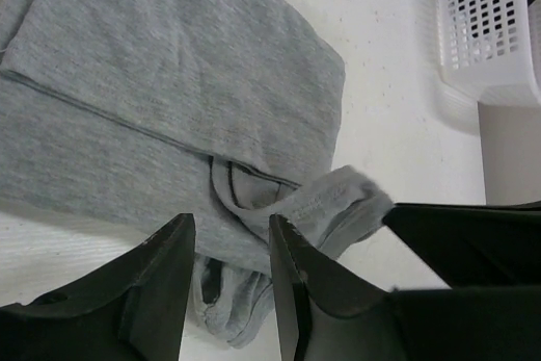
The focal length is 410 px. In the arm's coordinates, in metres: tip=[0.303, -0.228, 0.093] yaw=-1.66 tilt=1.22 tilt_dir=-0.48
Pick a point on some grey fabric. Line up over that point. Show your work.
Grey fabric: pixel (157, 88)
Going straight down, the gripper lands at: (120, 230)
Gap right in the picture ≈ 0.005 m
Gap up in the picture ≈ 0.071 m
Picture right, in the arm's axes = (cos(yaw), sin(yaw)) = (cos(-1.66), sin(-1.66)) = (-0.089, -0.996)
Picture up, in the arm's axes = (-sin(yaw), cos(yaw)) = (0.996, -0.089)
Move = gap right * picture right + gap up * picture up = 0.005 * (-0.089, -0.996) + 0.071 * (0.996, -0.089) = (0.070, -0.011) m
New position = tip + move = (0.303, -0.228) + (0.070, -0.011) = (0.373, -0.239) m
Length of the move = sqrt(0.070^2 + (-0.011)^2) = 0.071 m
Lined up already (within 0.02 m)? 0.071 >= 0.02, so no
